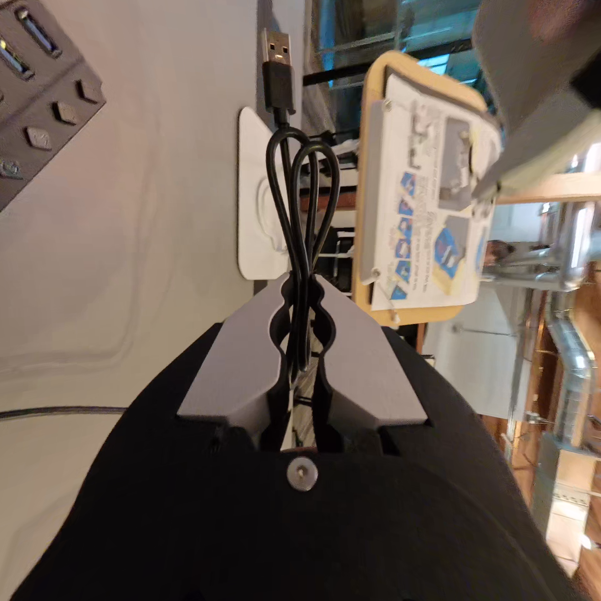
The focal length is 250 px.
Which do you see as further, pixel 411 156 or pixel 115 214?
pixel 411 156

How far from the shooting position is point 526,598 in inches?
1.44

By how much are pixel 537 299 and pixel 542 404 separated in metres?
1.44

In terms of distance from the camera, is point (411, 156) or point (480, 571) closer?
point (480, 571)

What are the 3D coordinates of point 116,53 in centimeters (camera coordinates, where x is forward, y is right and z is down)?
(18.0, -13.2, -17.6)

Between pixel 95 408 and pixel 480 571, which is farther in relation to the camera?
pixel 95 408

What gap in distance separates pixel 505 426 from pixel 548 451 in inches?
99.59

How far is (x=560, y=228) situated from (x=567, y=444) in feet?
6.87

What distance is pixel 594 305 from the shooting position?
9.793 feet

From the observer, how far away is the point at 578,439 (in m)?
2.42

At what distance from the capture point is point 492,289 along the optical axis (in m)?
3.87

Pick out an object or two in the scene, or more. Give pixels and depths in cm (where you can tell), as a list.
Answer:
- folded black USB cable (300, 228)
- grey table (146, 228): 21.1 cm
- black multi-port USB hub (42, 107): 13.0 cm

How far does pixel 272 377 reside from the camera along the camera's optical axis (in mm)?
74

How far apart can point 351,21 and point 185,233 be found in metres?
5.36

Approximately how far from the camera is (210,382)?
0.237 ft

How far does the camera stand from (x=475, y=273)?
0.44m

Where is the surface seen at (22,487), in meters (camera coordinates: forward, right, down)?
(0.147, -0.162, 0.109)

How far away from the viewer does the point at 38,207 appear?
146mm
